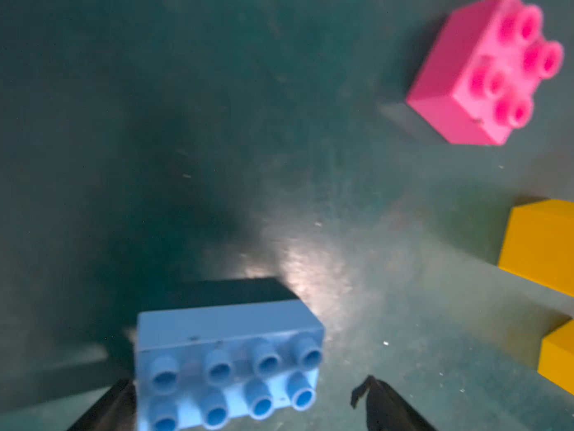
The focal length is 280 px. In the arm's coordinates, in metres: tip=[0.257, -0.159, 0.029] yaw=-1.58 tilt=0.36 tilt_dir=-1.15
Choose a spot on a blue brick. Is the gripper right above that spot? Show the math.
Blue brick: at (226, 368)
Spot straight below the gripper: (251, 398)
Error right in the picture ≈ -0.009 m
Error up in the picture ≈ 0.016 m
Picture right, in the arm's axes = (cos(yaw), sin(yaw)) = (cos(-1.58), sin(-1.58)) = (-0.009, -1.000)
Picture up, in the arm's axes = (-sin(yaw), cos(yaw)) = (1.000, -0.009)
Move = error right · picture right + error up · picture up = -0.009 · (-0.009, -1.000) + 0.016 · (1.000, -0.009) = (0.016, 0.009) m
Target = tip + move = (0.257, -0.159) + (0.016, 0.009) = (0.273, -0.150) m
Length of the move = √(0.016² + 0.009²) = 0.018 m
Lined up (within 0.02 m)? 0.018 < 0.02, so yes
